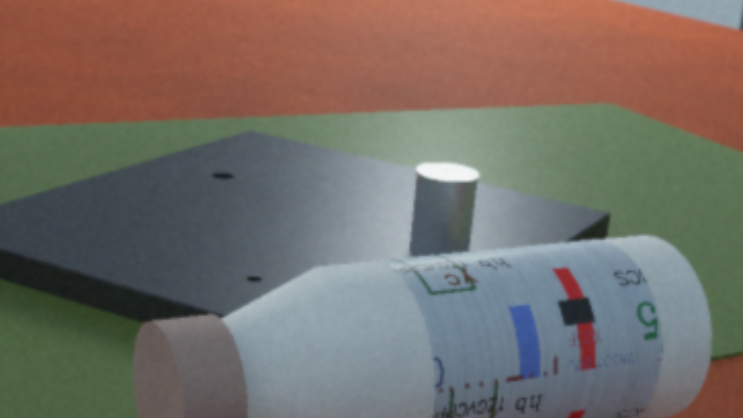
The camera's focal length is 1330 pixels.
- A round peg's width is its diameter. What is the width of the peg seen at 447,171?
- 0.019 m.
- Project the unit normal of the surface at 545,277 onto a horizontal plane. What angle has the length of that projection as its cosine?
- 66°.
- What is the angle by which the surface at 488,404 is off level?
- 86°.
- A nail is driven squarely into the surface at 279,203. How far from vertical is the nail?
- 0°.
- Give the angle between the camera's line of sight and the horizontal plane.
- 17°.
